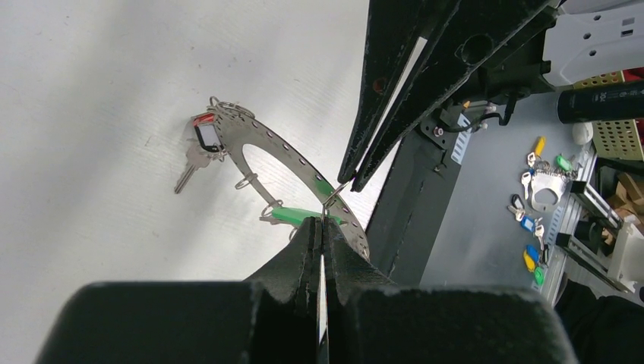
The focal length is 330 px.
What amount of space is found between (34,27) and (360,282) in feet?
1.052

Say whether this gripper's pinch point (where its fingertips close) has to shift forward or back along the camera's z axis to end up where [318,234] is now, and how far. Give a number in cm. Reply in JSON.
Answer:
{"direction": "back", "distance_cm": 3.1}

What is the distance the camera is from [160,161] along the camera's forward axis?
0.985 feet

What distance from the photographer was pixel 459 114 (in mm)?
502

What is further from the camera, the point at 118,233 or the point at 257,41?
the point at 257,41

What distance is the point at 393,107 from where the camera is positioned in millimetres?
122

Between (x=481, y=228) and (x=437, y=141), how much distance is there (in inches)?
7.56

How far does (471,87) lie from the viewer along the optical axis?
0.446m

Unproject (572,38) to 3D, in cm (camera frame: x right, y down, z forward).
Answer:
(25.4, -15.1, 33.6)

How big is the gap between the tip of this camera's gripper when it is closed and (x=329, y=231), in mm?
29

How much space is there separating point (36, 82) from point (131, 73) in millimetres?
66

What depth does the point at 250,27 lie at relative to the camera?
1.097 ft

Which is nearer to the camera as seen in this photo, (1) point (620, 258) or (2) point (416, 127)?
(2) point (416, 127)

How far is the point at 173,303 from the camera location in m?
0.032

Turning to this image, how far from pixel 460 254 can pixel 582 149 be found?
462mm

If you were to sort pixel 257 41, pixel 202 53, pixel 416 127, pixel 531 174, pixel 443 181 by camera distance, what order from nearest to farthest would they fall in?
pixel 202 53, pixel 257 41, pixel 416 127, pixel 443 181, pixel 531 174

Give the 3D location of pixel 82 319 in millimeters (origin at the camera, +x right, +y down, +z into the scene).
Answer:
(-24, 13, 31)

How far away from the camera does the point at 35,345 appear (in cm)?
26.1

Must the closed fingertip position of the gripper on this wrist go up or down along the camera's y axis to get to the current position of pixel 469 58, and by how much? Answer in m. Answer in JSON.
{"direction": "up", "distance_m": 0.058}

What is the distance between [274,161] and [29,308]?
0.239 m

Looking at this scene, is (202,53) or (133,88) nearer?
(133,88)

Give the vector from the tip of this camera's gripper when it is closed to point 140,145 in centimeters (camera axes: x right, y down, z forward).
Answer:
(-16.3, -5.4, 14.1)

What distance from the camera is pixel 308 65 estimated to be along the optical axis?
0.372m

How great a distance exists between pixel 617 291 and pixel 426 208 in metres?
0.825

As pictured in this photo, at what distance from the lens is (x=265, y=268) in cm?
8.8

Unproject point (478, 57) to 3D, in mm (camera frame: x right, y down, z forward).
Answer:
(48, -40, 102)

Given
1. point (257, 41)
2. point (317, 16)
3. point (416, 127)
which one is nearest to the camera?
point (257, 41)
